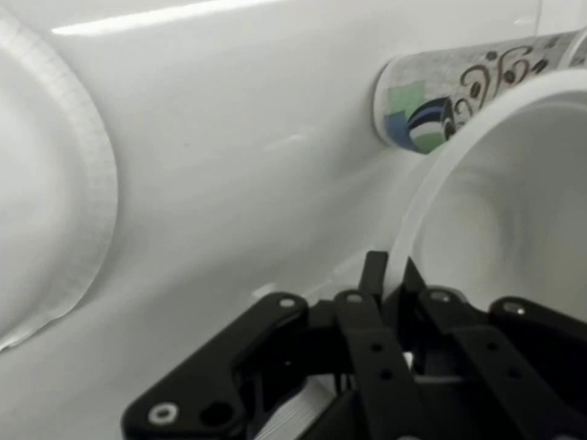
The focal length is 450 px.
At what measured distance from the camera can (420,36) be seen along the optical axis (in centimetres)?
30.3

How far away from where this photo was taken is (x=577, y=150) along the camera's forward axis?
17.8 centimetres

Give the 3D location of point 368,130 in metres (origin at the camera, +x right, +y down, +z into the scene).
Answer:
(0.050, -0.060, 0.302)

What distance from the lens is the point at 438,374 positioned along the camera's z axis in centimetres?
11.2

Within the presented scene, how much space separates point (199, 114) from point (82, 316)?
114 mm

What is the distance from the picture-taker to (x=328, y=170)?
0.291m

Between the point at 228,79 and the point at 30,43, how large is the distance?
88mm

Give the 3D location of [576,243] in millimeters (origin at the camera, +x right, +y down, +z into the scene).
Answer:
(128, 11, 200)

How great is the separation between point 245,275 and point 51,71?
0.153 m

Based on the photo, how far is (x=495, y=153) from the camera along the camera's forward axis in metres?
0.190

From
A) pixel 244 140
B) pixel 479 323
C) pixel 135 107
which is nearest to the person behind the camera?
pixel 479 323

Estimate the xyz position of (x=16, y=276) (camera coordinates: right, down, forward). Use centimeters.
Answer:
(-9.6, 2.0, 15.7)

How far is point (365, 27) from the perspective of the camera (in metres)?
0.269

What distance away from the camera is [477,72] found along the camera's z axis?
9.01 inches

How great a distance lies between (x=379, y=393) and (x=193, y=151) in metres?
0.174

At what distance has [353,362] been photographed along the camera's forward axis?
3.56 inches

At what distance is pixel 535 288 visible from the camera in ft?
0.695

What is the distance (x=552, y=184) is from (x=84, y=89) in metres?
0.200

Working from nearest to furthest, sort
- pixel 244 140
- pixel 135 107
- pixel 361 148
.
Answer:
pixel 135 107, pixel 244 140, pixel 361 148

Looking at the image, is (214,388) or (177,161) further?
(177,161)

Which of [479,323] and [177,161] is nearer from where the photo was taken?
[479,323]

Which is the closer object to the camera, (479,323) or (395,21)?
(479,323)
